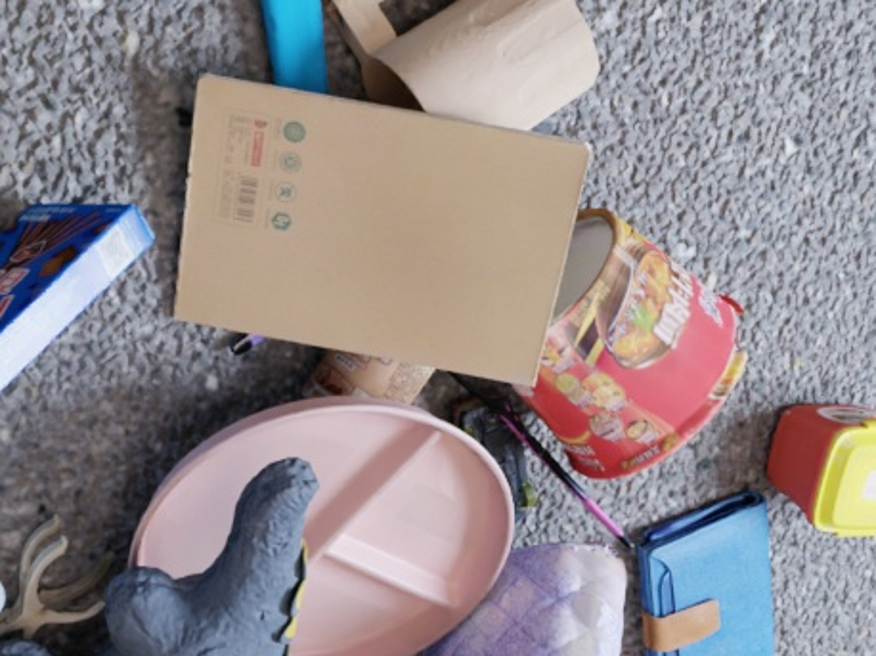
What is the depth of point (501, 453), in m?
1.073
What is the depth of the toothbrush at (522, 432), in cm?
105.5
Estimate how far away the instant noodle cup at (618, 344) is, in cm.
103.2
